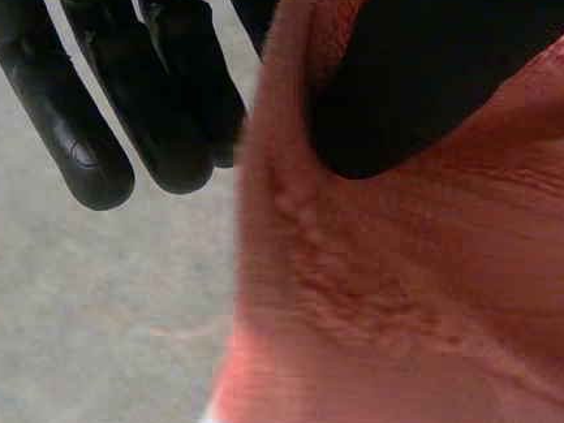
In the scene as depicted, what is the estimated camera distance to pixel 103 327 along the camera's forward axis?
21.49 inches

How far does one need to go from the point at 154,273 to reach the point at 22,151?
0.639 ft

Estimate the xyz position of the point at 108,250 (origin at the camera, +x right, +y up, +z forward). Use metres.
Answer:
(-0.191, -0.043, 0.549)

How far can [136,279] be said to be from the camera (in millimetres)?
558

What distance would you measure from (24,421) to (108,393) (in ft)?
0.294

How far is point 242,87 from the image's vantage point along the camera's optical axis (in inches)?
23.74

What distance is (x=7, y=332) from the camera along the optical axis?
515 mm

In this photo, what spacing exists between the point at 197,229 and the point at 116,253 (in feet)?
0.307

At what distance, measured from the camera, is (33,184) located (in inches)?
20.69

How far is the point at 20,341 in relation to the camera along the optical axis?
1.701 ft

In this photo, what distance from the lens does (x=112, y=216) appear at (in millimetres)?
552

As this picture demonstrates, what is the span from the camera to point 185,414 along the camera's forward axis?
572 millimetres

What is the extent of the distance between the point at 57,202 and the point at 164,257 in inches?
5.15

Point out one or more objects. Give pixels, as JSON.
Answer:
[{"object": "orange towel", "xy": [442, 307]}]

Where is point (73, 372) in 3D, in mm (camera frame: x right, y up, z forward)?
(-224, -174, 535)
